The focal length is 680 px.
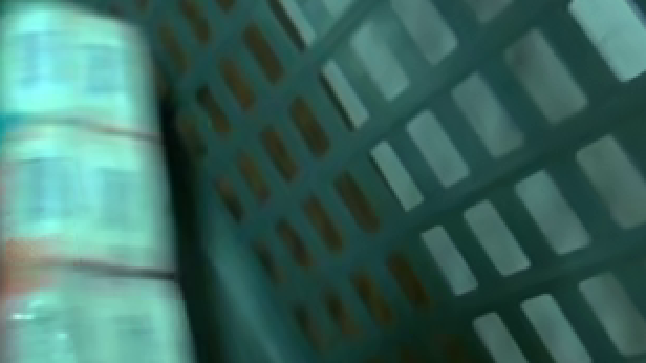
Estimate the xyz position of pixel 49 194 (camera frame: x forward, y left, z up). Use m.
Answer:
(0.207, 0.087, -0.004)

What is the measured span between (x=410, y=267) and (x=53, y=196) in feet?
0.390

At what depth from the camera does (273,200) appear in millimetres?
257

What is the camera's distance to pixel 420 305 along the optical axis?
0.770ft

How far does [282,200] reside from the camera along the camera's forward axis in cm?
25.4

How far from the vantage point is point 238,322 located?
10.81 inches

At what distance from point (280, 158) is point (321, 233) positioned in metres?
0.031

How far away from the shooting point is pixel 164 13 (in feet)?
0.837

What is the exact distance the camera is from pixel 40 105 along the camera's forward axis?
219mm

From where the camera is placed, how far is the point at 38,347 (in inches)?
7.41

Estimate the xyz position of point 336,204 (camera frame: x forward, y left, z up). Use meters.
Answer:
(0.240, -0.004, -0.008)

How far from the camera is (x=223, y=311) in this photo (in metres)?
0.273

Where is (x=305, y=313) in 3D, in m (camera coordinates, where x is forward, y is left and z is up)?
(0.267, 0.007, -0.052)

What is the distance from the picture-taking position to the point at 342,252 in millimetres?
246
